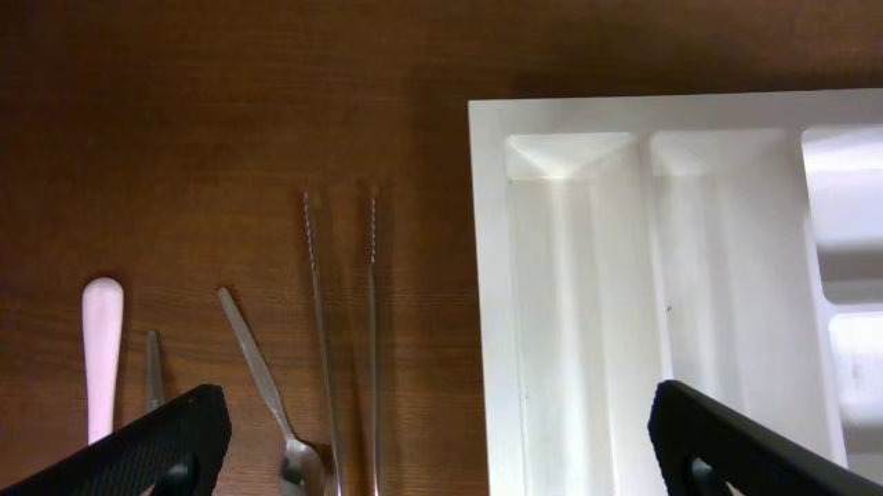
Give me the side offset to the thin utensil near x=313, y=266, measured from the fingertips. Give it in cm. Digits only. Positive means right. -> -7.8
What's the lateral misalignment of the spoon near x=301, y=473 relative to the jaws, in cm? Digits only. Positive means right. -> -8.1
Determine the vertical component, in the gripper camera image, of the spoon near x=301, y=473's offset from the gripper's pointing line. Give it in cm. Digits only. Count up as positive. -> -15.6
